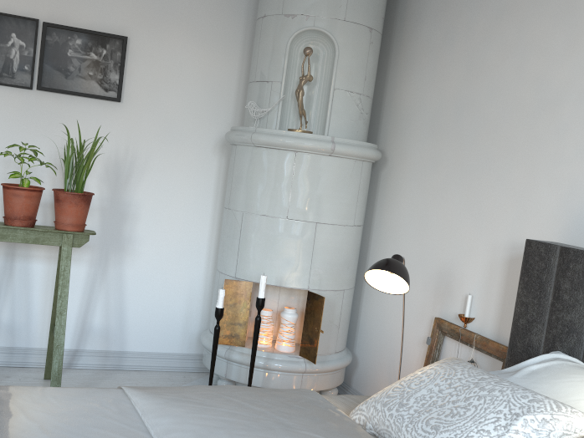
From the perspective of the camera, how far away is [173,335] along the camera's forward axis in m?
4.05

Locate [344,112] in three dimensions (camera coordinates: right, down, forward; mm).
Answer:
(242, -495, 3484)

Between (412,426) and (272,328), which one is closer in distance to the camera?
(412,426)

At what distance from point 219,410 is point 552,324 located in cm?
118

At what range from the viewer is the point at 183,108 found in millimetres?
3931

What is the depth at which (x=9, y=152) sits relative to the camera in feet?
10.5

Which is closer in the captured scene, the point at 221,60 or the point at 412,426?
the point at 412,426

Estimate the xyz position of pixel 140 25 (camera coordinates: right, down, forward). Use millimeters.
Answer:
(-779, -992, 3804)

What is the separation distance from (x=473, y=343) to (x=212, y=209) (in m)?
1.69

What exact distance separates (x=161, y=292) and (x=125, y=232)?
0.38 m

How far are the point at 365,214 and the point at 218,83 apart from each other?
1.05 m

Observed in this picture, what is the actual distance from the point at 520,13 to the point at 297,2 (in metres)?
1.01

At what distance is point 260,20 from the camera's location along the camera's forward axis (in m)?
3.59

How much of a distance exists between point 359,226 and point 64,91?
161 cm

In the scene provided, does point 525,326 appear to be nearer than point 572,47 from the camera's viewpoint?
Yes

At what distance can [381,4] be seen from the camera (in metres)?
3.57

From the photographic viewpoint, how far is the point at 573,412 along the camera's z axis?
5.28ft

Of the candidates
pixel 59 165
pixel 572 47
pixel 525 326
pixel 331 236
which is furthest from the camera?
pixel 59 165

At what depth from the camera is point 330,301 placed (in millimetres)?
3517

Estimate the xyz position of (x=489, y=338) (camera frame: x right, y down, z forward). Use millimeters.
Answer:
(760, 462, 2891)

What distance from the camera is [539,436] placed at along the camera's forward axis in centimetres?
158

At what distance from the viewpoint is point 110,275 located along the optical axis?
12.8ft

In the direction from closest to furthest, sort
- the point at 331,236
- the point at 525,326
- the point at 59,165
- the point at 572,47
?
the point at 525,326, the point at 572,47, the point at 331,236, the point at 59,165
